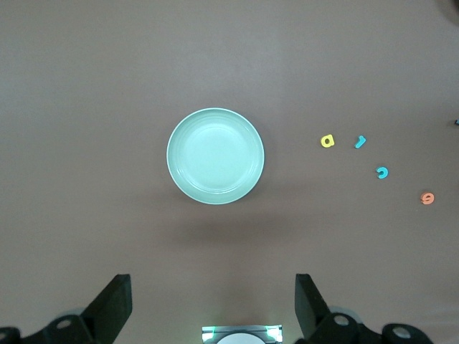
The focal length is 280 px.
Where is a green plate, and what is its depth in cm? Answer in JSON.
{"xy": [216, 153], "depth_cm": 58.4}
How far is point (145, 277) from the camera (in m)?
0.65
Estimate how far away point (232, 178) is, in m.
0.59
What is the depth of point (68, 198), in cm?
61.2
